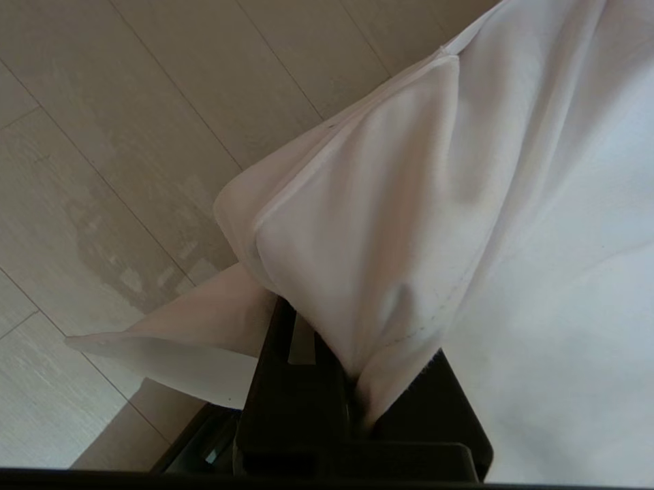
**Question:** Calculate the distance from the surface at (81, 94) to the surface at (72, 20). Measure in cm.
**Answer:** 11.8

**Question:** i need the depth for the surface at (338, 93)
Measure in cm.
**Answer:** 86.8

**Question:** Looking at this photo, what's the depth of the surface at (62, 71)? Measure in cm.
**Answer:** 66.1

